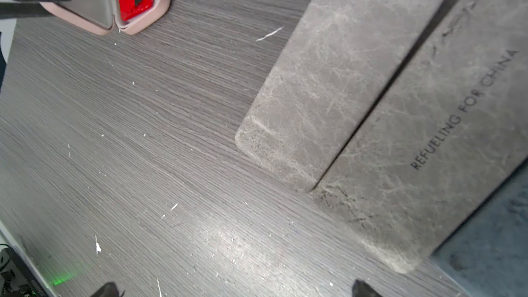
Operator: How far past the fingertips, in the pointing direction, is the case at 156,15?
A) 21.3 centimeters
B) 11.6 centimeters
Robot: A
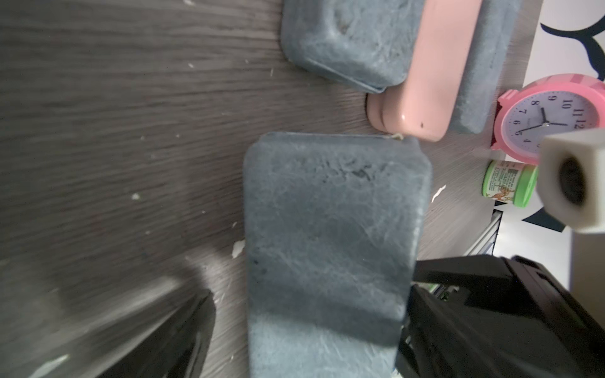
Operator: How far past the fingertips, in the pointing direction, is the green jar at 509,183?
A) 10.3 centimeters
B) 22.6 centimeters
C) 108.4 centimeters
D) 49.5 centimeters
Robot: B
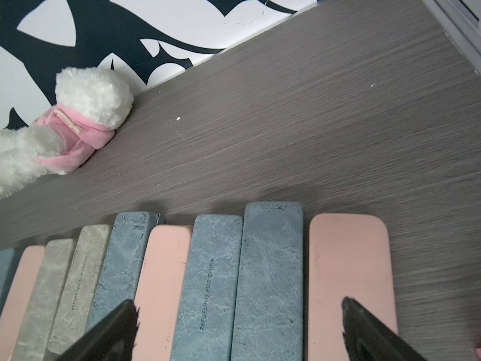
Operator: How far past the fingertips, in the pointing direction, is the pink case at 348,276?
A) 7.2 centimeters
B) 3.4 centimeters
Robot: A
